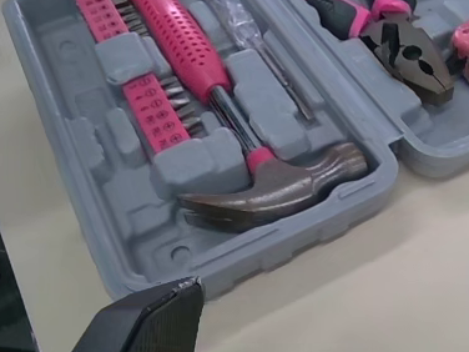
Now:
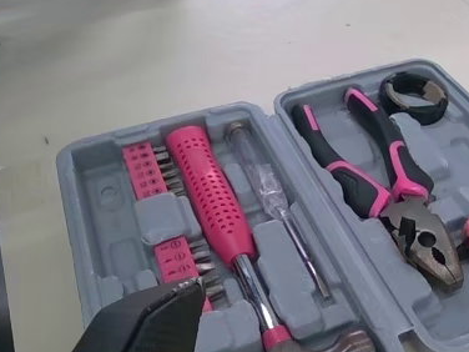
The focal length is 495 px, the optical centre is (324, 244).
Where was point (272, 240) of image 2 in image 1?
[247, 69]
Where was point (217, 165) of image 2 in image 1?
[180, 3]
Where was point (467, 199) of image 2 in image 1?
[453, 11]
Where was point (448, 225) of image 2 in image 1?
[434, 40]
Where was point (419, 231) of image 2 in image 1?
[404, 46]
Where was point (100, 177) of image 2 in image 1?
[56, 31]
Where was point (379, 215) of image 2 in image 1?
[360, 35]
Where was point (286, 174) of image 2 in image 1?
[256, 3]
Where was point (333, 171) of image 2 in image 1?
out of view
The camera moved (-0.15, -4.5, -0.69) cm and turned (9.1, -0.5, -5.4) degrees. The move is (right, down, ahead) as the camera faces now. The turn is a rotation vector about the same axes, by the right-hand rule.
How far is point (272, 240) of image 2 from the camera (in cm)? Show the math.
Match in image 1: (247, 69)
Lens distortion: small
Corrected for the turn = (247, 69) rotated by (-9.1, 0.5, 5.4) degrees = (267, 148)
Shift in y = 148 - 240 = -92 px
Pixels from centre = 148 - 244 = -96 px
Depth = (focal length × move down - pixels from centre × move ahead) / shift = (495 × (-4.5) - (-96) × (-0.69)) / (-92) = (-2227.5 - 66.24) / (-92) = -2293.74 / (-92) = 24.9 cm
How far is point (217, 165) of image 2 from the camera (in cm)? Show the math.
Match in image 1: (180, 3)
Lens distortion: small
Corrected for the turn = (180, 3) rotated by (-9.1, 0.5, 5.4) degrees = (212, 83)
Shift in y = 83 - 165 = -82 px
Pixels from centre = 83 - 244 = -161 px
Depth = (focal length × move down - pixels from centre × move ahead) / shift = (495 × (-4.5) - (-161) × (-0.69)) / (-82) = (-2227.5 - 111.09) / (-82) = -2338.59 / (-82) = 28.5 cm
